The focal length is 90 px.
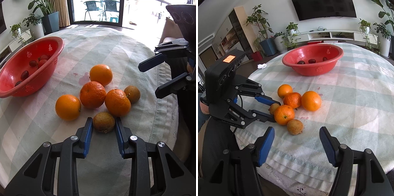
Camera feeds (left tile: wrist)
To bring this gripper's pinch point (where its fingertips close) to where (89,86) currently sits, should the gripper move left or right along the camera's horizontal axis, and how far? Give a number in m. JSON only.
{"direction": "left", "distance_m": 0.019}

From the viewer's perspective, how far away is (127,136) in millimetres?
83

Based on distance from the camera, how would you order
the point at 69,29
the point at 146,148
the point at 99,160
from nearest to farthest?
the point at 146,148, the point at 99,160, the point at 69,29

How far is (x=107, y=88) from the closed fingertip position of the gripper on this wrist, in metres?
0.059

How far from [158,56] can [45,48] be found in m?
0.275

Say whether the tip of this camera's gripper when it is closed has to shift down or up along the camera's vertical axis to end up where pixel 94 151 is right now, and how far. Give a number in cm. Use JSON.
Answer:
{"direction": "down", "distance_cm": 3.7}

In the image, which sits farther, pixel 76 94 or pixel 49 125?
pixel 76 94

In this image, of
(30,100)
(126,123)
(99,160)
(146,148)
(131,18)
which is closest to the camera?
(146,148)

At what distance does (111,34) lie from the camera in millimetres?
289

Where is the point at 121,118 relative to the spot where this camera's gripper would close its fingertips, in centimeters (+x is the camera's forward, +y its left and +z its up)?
(-0.1, -2.6, 0.3)

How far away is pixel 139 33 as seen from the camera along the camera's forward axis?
1.489 meters

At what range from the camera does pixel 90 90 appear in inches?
4.82

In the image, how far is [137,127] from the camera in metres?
0.118

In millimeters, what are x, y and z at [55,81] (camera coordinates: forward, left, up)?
(175, 88, 32)

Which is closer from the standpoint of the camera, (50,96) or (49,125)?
(49,125)

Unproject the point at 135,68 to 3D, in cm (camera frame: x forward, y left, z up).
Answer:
(18.3, -8.0, 6.4)

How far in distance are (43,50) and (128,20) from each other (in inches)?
91.06

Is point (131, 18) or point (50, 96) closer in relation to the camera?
point (50, 96)

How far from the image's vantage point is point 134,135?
0.258 feet

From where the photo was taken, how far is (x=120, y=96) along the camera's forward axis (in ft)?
0.361

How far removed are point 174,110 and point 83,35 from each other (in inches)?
14.52

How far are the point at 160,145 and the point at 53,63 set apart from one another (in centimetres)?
19.6

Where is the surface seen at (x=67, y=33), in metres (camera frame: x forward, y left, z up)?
(0.337, 0.148, 0.296)

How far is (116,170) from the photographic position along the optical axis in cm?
8.9

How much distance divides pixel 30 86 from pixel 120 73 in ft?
0.569

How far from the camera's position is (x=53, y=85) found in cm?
17.1

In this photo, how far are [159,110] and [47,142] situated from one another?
0.517 feet
